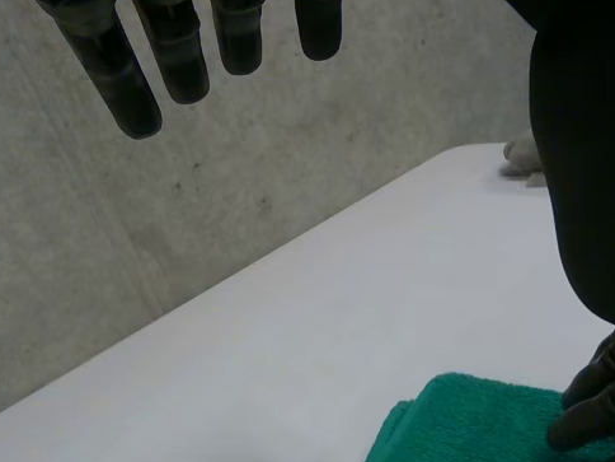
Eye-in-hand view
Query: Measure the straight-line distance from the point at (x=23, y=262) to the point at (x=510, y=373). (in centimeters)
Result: 55.1 cm.
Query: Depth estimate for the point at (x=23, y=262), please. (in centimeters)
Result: 60.7 cm.
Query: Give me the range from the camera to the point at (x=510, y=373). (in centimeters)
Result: 35.1 cm.
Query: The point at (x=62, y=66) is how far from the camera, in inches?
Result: 24.2 in.
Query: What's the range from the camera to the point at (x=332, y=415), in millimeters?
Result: 379 mm.
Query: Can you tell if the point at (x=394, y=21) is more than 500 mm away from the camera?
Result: Yes.
